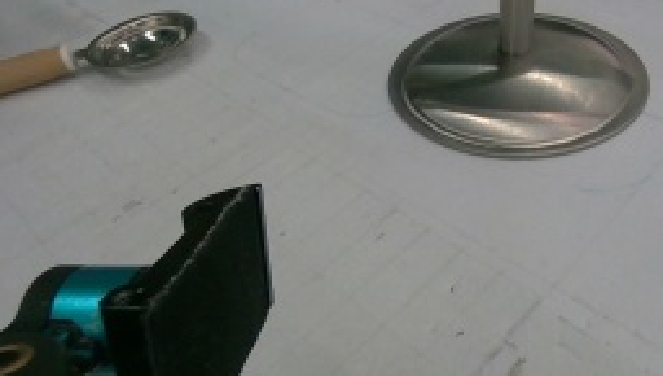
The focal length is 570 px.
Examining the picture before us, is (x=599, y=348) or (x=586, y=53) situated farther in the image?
(x=586, y=53)

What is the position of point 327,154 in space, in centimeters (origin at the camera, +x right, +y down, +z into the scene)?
(-0.1, -1.7, 29.6)

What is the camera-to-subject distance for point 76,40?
44.7cm

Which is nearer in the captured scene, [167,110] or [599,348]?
[599,348]

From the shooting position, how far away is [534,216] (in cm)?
23.7

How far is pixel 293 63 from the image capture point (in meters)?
0.37

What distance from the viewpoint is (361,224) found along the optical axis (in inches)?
10.01

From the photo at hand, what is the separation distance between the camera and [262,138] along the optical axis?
0.32 metres

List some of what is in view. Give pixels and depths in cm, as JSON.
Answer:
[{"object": "scoop", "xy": [42, 66], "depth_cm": 39.4}]

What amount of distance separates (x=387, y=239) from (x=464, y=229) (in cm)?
3.4

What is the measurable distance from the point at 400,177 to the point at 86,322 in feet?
0.68

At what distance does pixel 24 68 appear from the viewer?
0.39 m

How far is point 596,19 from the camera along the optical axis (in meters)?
0.35

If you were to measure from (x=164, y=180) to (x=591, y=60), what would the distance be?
0.24 metres

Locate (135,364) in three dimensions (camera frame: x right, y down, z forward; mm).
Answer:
(-22, 20, 69)

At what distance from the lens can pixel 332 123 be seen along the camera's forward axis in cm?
31.5

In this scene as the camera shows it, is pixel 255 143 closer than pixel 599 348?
No

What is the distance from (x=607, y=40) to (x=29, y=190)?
0.33 metres
